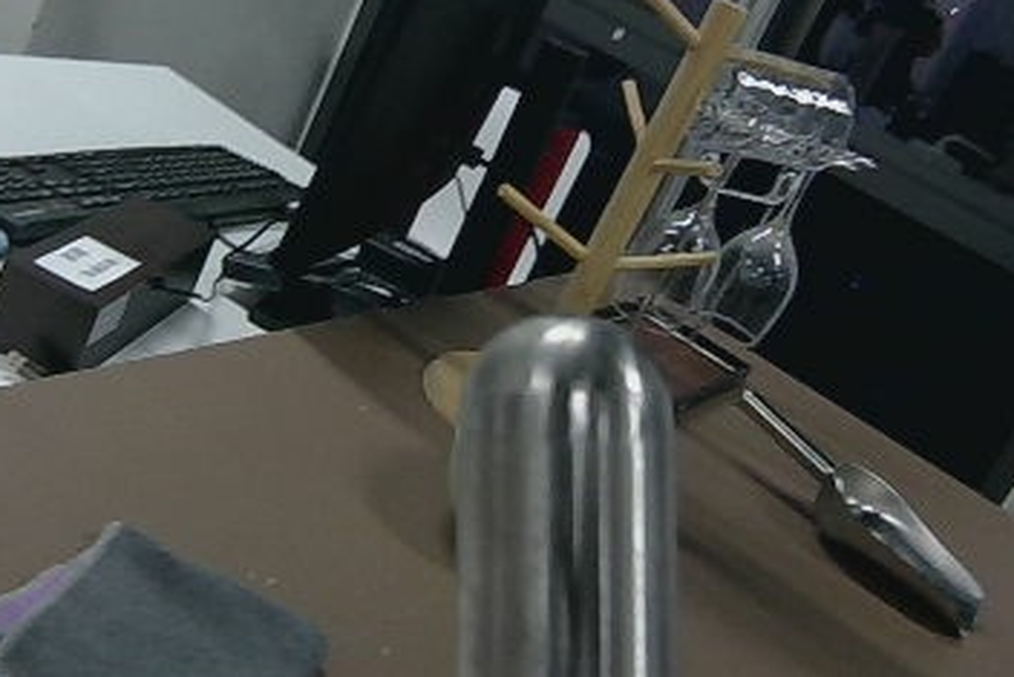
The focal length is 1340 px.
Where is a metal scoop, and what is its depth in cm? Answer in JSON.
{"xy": [862, 514], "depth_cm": 99.9}
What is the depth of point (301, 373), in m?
0.890
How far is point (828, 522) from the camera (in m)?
1.020
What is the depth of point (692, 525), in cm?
93.7
